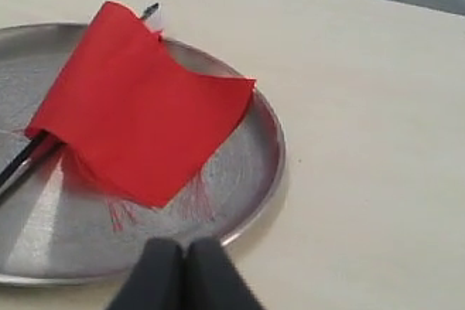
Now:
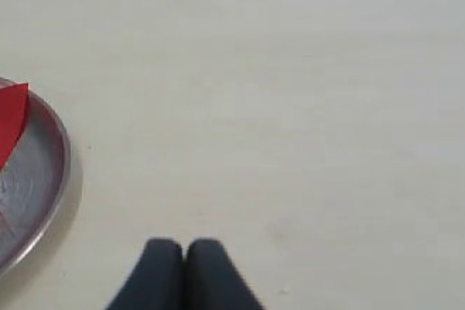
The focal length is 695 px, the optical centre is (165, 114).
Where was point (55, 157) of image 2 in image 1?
[268, 160]
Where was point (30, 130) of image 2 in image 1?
[246, 126]
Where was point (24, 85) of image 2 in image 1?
[252, 81]
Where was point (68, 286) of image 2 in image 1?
[256, 288]
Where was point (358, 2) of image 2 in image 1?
out of view
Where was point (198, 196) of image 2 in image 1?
[403, 246]
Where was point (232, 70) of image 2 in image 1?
[463, 129]
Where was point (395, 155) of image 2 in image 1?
out of view
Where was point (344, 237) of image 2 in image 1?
out of view
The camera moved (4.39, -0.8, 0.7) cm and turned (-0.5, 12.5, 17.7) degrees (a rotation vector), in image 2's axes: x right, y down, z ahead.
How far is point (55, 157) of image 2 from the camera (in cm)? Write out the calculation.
Same point in image 1: (268, 160)
Lens distortion: small
Corrected for the turn = (268, 160) rotated by (0.5, -12.5, -17.7) degrees = (126, 144)
Parallax in x = 126 - 55 = 71 px
Pixels from centre = 126 - 165 = -39 px
Depth = (focal length * move right - pixels from centre * move ahead) / parallax = (695 * 4.39 - (-39) * 0.7) / 71 = (3051.05 - (-27.3)) / 71 = 3078.35 / 71 = 43.4 cm
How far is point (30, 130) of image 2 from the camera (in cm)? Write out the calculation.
Same point in image 1: (246, 126)
Lens distortion: small
Corrected for the turn = (246, 126) rotated by (0.5, -12.5, -17.7) degrees = (95, 118)
Parallax in x = 95 - 30 = 65 px
Pixels from centre = 95 - 165 = -70 px
Depth = (focal length * move right - pixels from centre * move ahead) / parallax = (695 * 4.39 - (-70) * 0.7) / 65 = (3051.05 - (-49)) / 65 = 3100.05 / 65 = 47.7 cm
